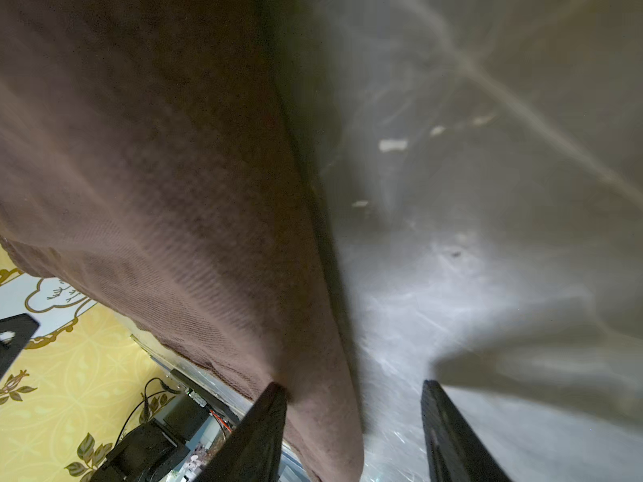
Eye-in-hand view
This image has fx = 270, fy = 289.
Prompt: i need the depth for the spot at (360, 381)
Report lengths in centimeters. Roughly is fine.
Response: 13 centimeters from the camera.

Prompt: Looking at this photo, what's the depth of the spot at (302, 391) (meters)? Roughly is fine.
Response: 0.10 meters.

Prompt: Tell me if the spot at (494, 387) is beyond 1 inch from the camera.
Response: yes

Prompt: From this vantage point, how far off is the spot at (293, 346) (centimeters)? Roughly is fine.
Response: I'd estimate 9 centimeters.

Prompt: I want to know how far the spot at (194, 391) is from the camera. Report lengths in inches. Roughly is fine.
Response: Somewhere near 22 inches.

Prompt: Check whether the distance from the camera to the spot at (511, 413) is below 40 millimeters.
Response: no

